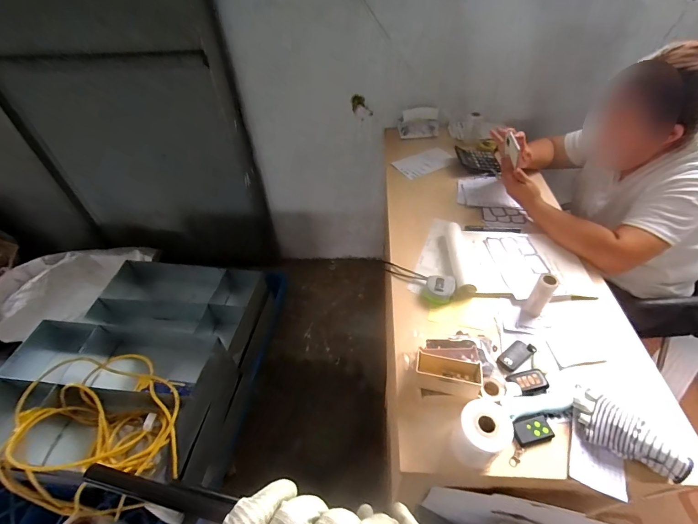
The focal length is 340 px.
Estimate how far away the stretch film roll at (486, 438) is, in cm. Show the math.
Endpoints: (495, 403), (468, 466)
Actual size ≈ 10.8 cm
Size in the image = sqrt((495 - 468)^2 + (466 - 403)^2) = 69 px
Depth = focal length * actual size / size in the image = 340 * 10.8 / 69 = 53.2 cm
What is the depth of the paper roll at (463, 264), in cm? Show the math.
Endpoints: (453, 222), (467, 297)
Actual size ≈ 18.7 cm
Size in the image = sqrt((467 - 453)^2 + (297 - 222)^2) = 76 px
Depth = focal length * actual size / size in the image = 340 * 18.7 / 76 = 83.7 cm
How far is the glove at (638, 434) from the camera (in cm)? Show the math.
Endpoints: (572, 403), (692, 470)
Actual size ≈ 22.1 cm
Size in the image = sqrt((692 - 572)^2 + (470 - 403)^2) = 137 px
Depth = focal length * actual size / size in the image = 340 * 22.1 / 137 = 54.8 cm
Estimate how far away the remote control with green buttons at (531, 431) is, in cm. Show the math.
Endpoints: (514, 436), (550, 425)
Actual size ≈ 6.3 cm
Size in the image = sqrt((550 - 514)^2 + (436 - 425)^2) = 38 px
Depth = focal length * actual size / size in the image = 340 * 6.3 / 38 = 56.4 cm
